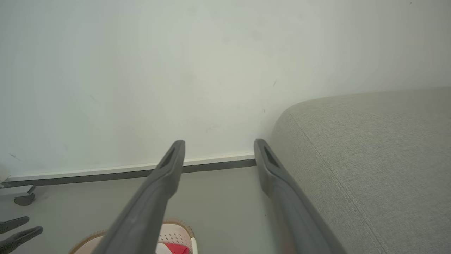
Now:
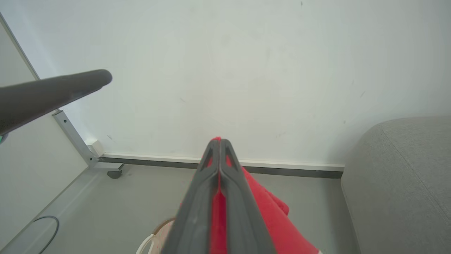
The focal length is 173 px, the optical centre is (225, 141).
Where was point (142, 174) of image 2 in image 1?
[61, 195]
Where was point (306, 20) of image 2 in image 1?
[213, 12]
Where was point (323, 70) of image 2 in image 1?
[237, 61]
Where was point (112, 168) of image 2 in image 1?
[20, 192]
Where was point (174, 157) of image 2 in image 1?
[100, 168]
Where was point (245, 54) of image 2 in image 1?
[158, 47]
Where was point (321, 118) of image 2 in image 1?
[243, 108]
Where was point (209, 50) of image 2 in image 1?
[117, 43]
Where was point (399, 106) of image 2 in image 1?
[306, 91]
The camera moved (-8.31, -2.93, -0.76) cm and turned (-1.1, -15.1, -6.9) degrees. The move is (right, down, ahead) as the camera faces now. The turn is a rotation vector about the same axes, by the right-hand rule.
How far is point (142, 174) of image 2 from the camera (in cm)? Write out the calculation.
Match in image 1: (61, 195)
Lens distortion: too large to triangulate
Estimated depth ≈ 86.3 cm
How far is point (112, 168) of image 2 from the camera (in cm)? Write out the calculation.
Match in image 1: (20, 192)
Lens distortion: too large to triangulate
Estimated depth ≈ 83.4 cm
